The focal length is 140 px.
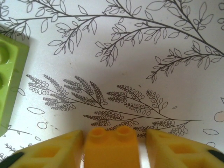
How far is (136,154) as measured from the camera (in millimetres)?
74

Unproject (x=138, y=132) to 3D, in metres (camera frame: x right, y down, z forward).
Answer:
(0.017, 0.033, 0.092)

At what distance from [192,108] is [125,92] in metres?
0.04

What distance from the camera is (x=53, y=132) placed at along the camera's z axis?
0.305ft

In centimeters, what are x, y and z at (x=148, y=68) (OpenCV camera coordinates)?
(2.0, -0.9, 7.9)

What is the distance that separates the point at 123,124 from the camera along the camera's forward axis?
3.56 inches

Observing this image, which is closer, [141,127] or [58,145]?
[58,145]

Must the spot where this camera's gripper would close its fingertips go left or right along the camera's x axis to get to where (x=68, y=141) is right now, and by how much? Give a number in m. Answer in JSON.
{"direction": "left", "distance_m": 0.026}

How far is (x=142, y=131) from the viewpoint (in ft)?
0.30

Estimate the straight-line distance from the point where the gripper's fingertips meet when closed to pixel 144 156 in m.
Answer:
0.03

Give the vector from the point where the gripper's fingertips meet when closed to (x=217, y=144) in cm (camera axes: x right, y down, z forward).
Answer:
(7.2, 0.7, 0.1)

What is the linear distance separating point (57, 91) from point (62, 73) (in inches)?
0.49

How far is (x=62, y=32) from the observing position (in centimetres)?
7.3

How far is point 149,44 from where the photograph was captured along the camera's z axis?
0.07 meters

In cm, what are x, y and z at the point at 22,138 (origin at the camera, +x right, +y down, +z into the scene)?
(-6.4, 3.9, 9.5)

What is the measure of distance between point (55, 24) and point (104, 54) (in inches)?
1.18

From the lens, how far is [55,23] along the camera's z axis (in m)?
0.07

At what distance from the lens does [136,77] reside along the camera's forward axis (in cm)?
8.0

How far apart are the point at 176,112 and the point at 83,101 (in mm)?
59

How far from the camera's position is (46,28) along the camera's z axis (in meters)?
0.07

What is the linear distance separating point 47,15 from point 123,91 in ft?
0.19
